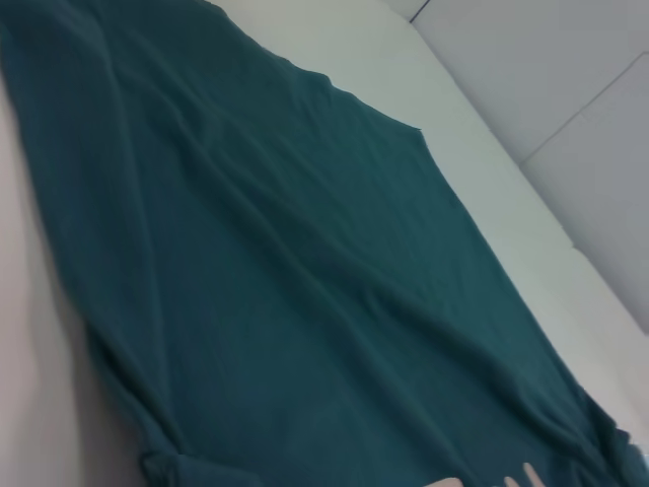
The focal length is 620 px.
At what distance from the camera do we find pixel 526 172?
3.439ft

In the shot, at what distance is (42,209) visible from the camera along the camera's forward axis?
29.2 cm

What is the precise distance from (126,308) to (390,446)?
160 millimetres

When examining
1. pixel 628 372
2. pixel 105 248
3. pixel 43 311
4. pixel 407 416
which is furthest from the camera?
pixel 628 372

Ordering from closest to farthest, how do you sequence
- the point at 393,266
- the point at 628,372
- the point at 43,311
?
the point at 43,311
the point at 393,266
the point at 628,372

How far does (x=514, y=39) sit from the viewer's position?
109.1 cm

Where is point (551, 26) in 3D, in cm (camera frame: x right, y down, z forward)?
(39.1, -37.2, 104.7)

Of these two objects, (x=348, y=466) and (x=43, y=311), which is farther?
(x=348, y=466)

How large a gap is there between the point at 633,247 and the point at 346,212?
2.012 feet

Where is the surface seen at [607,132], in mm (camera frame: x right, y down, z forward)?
(449, -180, 967)

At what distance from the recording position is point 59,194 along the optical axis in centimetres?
30.4

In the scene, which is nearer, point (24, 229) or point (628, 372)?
point (24, 229)

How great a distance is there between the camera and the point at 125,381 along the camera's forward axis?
258 millimetres

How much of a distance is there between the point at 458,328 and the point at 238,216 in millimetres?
181

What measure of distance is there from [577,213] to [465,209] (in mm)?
382

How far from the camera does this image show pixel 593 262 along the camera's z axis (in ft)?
3.140

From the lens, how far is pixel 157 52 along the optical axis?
46.4cm

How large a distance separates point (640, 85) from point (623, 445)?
641 mm

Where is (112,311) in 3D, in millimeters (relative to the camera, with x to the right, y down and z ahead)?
(-91, 28, 275)

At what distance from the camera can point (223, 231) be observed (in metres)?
0.371

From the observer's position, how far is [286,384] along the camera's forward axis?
317 mm

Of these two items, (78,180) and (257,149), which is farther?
(257,149)

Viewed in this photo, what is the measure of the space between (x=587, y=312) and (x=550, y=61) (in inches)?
19.34
